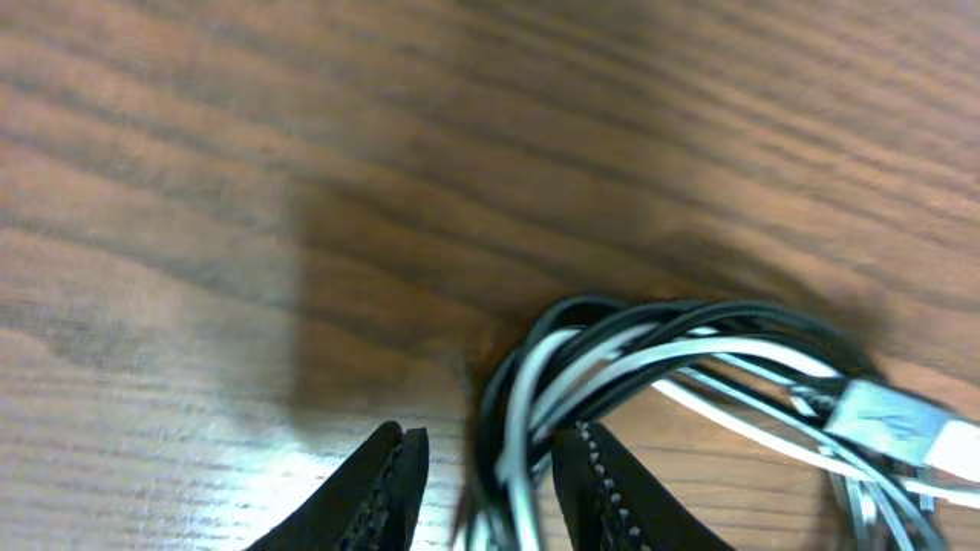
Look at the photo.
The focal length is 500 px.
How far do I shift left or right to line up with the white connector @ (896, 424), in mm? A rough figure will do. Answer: right 92mm
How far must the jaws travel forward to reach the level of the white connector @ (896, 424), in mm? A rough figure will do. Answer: 15mm
